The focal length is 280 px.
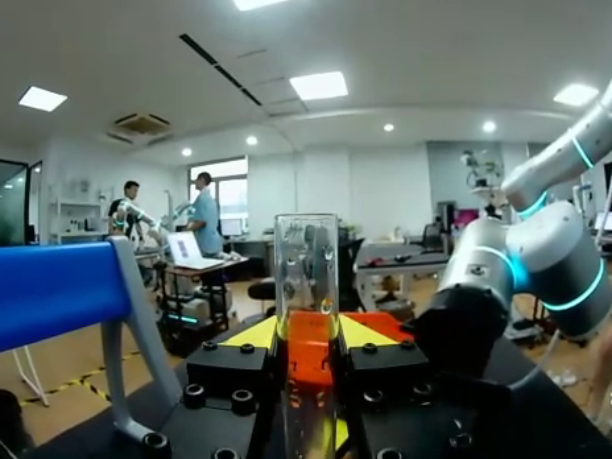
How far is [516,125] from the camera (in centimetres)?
368.2

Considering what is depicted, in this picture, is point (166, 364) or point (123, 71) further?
point (123, 71)

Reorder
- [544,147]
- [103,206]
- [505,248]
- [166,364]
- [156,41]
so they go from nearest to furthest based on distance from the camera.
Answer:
[166,364] → [505,248] → [156,41] → [103,206] → [544,147]

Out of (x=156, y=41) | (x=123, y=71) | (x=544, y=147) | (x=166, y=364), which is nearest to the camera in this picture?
(x=166, y=364)

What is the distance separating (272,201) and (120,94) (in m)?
3.534

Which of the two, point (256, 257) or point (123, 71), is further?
point (256, 257)

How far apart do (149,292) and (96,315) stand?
448.8 cm

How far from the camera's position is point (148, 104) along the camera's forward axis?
291.2 cm

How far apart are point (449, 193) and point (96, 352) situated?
5777mm

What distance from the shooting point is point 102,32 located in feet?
4.583

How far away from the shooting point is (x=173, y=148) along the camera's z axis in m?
4.561

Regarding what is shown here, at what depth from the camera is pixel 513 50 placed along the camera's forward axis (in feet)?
5.896

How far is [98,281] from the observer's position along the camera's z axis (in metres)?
0.188

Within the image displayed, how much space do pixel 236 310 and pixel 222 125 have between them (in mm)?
2770

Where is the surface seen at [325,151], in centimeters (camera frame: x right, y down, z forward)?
(36.9, -150.6, 524.2)

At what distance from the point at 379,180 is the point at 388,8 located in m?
3.631

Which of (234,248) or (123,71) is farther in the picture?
(234,248)

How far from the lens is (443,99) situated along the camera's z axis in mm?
3271

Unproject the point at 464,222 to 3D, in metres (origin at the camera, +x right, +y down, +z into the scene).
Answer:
(2.968, -0.103, 4.650)

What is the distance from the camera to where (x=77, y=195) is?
336.0 cm

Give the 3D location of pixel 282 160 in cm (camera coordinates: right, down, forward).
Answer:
(-45.9, -137.3, 545.1)

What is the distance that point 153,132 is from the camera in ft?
12.710

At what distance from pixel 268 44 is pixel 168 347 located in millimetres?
2800
